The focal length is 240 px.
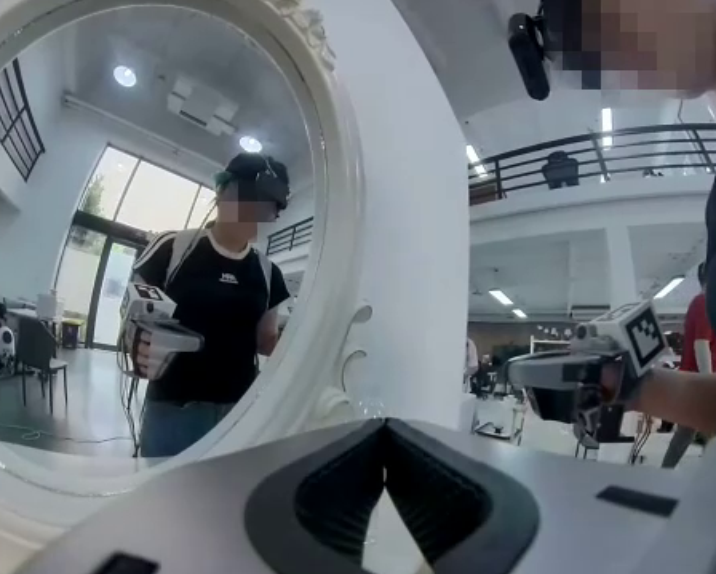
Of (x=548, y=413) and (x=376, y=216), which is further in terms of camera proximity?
(x=376, y=216)

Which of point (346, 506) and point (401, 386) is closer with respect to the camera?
point (346, 506)

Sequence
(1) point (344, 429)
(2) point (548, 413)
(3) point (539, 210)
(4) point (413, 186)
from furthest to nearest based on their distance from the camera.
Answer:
(3) point (539, 210) → (4) point (413, 186) → (2) point (548, 413) → (1) point (344, 429)

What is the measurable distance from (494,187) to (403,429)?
3469 millimetres

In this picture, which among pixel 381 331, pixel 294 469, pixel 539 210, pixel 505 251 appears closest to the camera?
pixel 294 469

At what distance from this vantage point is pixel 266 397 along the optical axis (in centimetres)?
23.5

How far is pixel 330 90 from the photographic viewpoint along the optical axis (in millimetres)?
299

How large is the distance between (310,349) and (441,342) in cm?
44.4

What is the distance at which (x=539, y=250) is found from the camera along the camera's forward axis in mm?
2532

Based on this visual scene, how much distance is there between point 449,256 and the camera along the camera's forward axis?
26.80 inches

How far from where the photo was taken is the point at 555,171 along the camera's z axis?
2.406 m

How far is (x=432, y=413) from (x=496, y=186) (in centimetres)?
315.6

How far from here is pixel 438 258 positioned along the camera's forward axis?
24.00 inches

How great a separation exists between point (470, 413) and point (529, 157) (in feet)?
11.449

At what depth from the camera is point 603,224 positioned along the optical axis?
1.682 meters

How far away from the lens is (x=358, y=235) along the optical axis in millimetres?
329

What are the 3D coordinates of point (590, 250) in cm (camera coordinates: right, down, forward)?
(279.8, -50.0, 217.8)

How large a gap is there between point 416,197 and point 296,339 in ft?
1.380

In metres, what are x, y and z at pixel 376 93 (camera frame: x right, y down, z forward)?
(0.029, -0.402, 0.431)

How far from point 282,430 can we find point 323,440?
184 millimetres

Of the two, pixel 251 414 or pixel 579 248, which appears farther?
pixel 579 248

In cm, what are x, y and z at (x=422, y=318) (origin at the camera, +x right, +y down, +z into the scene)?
(14.4, 7.1, 52.5)

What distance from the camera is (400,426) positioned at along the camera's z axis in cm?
9.4
